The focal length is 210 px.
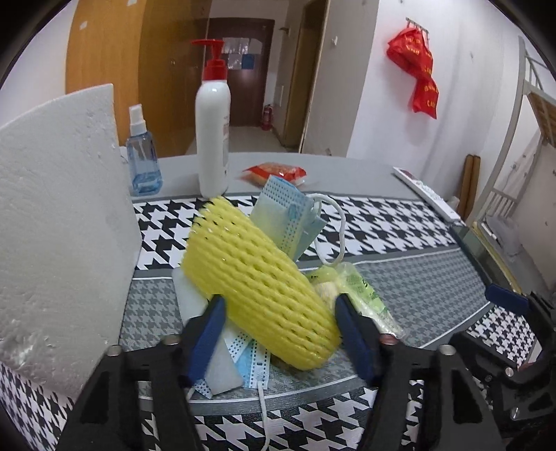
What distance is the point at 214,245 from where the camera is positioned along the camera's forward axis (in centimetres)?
12.2

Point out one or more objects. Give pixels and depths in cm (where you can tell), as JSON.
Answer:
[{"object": "yellow foam fruit net", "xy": [257, 278]}, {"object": "red packet", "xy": [275, 172]}, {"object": "big white foam block", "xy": [59, 226]}, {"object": "blue spray bottle", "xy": [142, 156], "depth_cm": 22.4}, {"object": "pump bottle", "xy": [212, 139], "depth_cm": 20.7}]

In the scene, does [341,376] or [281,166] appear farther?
[281,166]

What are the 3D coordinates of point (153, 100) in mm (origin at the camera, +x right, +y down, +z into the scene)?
(-853, -951, 1022)

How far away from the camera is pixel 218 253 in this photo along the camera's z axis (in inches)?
4.76

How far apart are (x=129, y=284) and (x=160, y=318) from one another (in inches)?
1.82

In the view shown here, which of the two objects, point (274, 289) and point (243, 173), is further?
point (243, 173)

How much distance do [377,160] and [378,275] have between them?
1.354 meters

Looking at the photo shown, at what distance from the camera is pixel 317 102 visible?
153.9 centimetres

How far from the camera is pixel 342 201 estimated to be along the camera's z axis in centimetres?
29.6

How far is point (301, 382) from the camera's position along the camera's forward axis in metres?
0.121

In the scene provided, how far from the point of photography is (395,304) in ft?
0.573

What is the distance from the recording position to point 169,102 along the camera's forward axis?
135.9 centimetres

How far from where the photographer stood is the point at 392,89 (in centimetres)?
92.2

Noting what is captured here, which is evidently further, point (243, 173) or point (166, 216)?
point (243, 173)

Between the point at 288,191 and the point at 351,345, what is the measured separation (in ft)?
0.282

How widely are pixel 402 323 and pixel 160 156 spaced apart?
1.750 metres

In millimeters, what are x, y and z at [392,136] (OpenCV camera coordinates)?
(751, -699, 1155)
